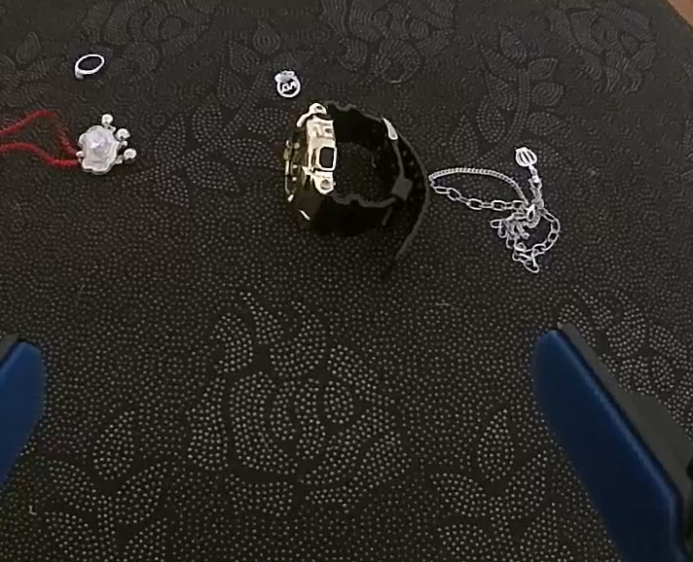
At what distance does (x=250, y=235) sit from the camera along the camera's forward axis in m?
0.288

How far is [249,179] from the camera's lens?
302 millimetres

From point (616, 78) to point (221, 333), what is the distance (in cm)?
30.2

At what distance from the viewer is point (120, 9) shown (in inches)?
13.89

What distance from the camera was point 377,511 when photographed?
0.775 ft

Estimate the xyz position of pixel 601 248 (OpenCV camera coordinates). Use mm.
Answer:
(136, -13, 299)

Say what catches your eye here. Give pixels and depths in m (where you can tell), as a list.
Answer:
- small silver charm (287, 86): 0.331 m
- silver pendant (102, 147): 0.294 m
- silver chain (523, 209)
- silver ring (89, 63)
- dark patterned mat (290, 410): 0.253 m

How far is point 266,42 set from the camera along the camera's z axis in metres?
0.348

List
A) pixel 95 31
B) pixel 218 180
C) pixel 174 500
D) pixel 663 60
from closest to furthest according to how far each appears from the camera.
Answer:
pixel 174 500 < pixel 218 180 < pixel 95 31 < pixel 663 60

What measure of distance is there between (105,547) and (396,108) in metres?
0.273

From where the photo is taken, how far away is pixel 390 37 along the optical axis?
14.12 inches

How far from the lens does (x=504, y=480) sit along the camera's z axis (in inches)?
9.62

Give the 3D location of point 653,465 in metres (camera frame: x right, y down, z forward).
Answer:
(0.045, 0.028, 0.076)

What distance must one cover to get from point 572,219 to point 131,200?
0.234 meters

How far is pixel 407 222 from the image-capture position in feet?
0.965

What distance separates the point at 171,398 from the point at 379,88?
0.209 meters

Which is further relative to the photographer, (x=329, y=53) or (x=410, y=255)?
(x=329, y=53)

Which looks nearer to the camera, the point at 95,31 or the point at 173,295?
the point at 173,295
